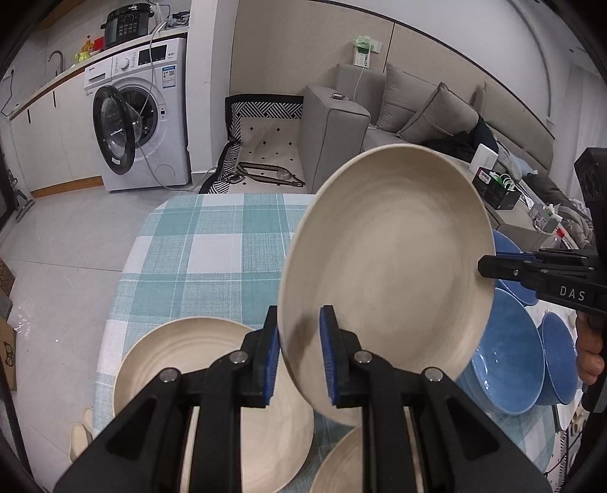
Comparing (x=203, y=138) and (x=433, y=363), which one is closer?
(x=433, y=363)

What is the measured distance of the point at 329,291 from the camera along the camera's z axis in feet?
0.457

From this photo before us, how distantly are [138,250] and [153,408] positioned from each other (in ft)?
1.057

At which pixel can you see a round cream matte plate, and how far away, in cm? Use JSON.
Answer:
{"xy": [387, 280], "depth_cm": 15.2}

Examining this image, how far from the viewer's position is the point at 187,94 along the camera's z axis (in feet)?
2.684

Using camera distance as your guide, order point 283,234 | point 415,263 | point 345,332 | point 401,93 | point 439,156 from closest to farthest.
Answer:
point 345,332
point 439,156
point 415,263
point 283,234
point 401,93

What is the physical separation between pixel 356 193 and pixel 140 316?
10.76 inches

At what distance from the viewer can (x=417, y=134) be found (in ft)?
3.650

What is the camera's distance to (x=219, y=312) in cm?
25.4

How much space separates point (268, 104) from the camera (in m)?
1.352

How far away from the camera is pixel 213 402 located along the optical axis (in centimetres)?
5.4

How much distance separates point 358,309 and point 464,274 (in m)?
0.106

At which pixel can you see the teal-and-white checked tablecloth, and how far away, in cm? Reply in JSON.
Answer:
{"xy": [197, 242], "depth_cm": 32.2}

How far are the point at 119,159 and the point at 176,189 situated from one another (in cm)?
40.6

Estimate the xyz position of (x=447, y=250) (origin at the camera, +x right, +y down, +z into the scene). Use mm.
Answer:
(118, -1, 162)

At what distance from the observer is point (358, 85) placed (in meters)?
1.175

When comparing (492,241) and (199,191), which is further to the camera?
(199,191)

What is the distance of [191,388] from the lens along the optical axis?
6.4cm

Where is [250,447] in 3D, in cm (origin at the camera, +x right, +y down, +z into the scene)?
(-4.8, 18.2, 15.5)
